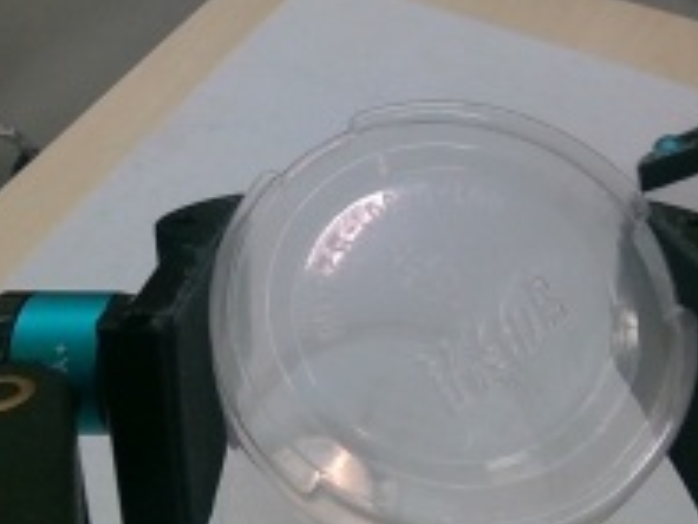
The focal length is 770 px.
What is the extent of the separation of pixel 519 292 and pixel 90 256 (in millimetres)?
437

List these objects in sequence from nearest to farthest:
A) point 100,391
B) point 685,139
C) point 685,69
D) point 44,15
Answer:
point 100,391
point 685,139
point 685,69
point 44,15

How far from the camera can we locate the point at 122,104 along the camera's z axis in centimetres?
59.7

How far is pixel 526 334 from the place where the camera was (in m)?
0.092

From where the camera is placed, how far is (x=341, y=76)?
591 mm

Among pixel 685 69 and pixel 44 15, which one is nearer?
pixel 685 69

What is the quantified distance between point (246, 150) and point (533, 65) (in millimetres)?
234

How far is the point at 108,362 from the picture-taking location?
7.8cm

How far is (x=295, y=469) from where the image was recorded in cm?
8.3

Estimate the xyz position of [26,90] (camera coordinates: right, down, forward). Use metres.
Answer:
(-0.632, -0.338, 1.513)

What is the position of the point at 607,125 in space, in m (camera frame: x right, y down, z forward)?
(0.188, -0.099, 0.554)

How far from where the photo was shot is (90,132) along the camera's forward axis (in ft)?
1.902

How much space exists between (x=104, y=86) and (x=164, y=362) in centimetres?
155.2

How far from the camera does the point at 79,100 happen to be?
149.2 centimetres

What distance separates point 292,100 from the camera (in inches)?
22.66

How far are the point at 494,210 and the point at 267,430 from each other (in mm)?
40

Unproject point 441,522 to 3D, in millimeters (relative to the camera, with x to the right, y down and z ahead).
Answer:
(10, 27, 81)

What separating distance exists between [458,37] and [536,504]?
580 millimetres

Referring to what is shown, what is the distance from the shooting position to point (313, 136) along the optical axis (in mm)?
552

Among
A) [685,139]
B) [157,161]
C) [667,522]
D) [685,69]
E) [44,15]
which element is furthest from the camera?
[44,15]

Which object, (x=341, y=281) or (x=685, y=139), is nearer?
(x=341, y=281)

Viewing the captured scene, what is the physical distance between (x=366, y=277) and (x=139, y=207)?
0.445 m

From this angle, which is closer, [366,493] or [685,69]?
[366,493]
